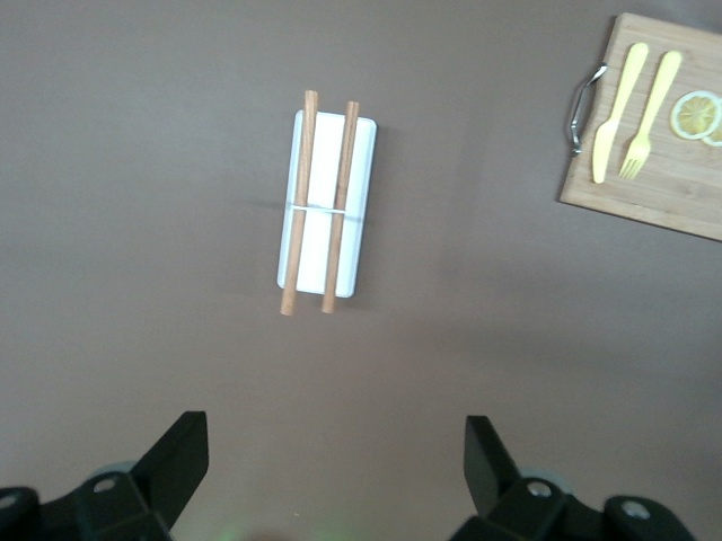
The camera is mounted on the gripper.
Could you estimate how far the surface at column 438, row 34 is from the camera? 22.0 inches
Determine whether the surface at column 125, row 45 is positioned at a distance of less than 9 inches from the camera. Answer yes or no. no
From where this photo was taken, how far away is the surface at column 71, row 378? 25.3 inches
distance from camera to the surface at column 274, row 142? 23.0 inches
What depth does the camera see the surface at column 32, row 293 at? 24.5 inches
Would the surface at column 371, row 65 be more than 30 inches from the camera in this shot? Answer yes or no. no
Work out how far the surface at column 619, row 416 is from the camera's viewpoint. 25.2 inches
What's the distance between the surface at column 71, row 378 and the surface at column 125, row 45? 18.7 inches
